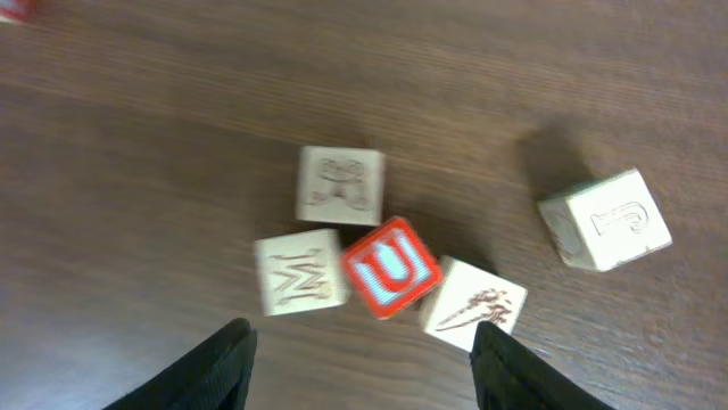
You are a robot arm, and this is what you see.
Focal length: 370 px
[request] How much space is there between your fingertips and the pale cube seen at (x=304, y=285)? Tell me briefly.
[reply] About 0.056 meters from the pale cube seen at (x=304, y=285).
